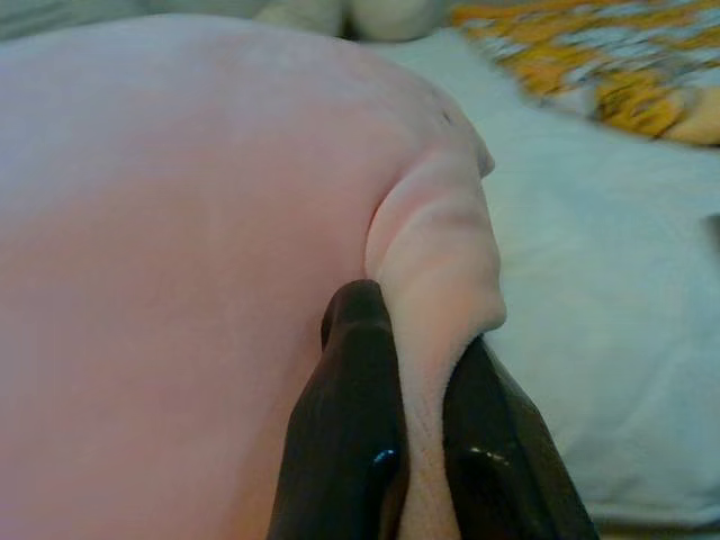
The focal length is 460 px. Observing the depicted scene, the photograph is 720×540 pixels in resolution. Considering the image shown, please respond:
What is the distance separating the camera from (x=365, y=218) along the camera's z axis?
0.369 ft

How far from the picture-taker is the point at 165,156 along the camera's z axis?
0.119 meters

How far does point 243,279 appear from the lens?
4.12 inches

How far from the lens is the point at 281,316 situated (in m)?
0.100

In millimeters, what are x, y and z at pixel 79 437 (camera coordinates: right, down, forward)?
(-52, 32, 84)

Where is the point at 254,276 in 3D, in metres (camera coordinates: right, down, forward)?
(-0.024, 0.003, 0.106)

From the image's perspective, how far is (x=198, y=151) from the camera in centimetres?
12.2

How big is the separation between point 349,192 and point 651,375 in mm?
292

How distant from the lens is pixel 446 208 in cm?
10.3

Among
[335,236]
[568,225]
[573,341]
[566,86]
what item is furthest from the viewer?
[566,86]

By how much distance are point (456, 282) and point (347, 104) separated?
0.260 ft

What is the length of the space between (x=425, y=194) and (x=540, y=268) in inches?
12.42

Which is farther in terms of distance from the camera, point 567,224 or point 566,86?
point 566,86

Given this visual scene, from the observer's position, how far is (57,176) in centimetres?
11.4

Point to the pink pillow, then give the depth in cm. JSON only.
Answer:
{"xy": [169, 225], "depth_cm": 10.7}

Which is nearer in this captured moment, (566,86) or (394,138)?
(394,138)

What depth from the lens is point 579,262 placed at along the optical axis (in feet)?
1.282

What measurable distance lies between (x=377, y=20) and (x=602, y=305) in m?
0.975
